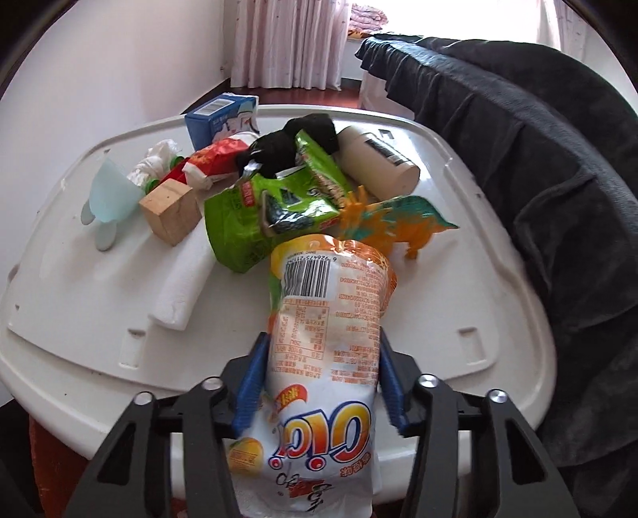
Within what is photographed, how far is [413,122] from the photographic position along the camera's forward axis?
0.320 m

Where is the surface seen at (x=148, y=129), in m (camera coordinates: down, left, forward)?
(-0.243, 0.287, 0.274)

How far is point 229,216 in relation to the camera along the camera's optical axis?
122 millimetres

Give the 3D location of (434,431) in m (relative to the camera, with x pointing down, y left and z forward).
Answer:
(0.043, -0.031, 0.052)

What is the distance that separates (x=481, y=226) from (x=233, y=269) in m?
0.227

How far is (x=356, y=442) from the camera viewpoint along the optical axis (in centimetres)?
7.6

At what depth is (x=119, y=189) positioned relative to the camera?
15.0 cm

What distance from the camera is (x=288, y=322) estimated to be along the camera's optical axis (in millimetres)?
98

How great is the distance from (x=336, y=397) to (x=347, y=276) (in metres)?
0.050

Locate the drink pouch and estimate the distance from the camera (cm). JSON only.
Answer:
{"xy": [323, 358], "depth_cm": 9.0}

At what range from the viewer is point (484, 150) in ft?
0.774

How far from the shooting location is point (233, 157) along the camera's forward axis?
0.190m

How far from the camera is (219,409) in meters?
0.065

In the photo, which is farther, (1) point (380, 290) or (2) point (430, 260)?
(2) point (430, 260)

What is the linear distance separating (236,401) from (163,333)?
0.304 feet

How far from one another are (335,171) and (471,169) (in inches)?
8.91

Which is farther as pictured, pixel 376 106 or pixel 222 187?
pixel 376 106

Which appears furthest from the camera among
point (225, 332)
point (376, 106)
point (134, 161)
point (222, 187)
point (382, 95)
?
point (376, 106)
